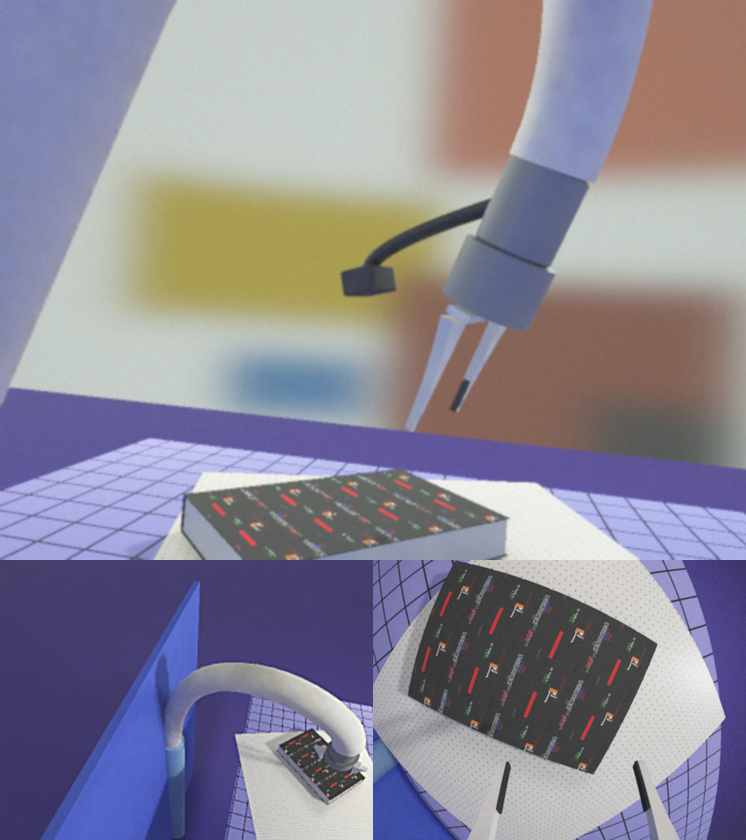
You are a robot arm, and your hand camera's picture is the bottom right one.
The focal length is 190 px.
- For the book seen at <528, 665> and the surface at <555, 826>, which is farther from the camera?
- The surface at <555, 826>.
- How far does the camera sit from the surface at <620, 837>?
- 27.7 cm.
- If you measured from the camera, would the surface at <737, 737> or the surface at <525, 808> be closer?
- The surface at <525, 808>.
- For this image, determine the depth of the surface at <470, 576>.
- 15.2 cm.
- i need the depth for the surface at <493, 575>
- 15.3 cm.
- How far away does the surface at <611, 712> sit from the point where this was shot?
- 18.9 cm.
- what's the real distance the book seen at <528, 665> to the surface at <470, 576>
- 11.2 cm.
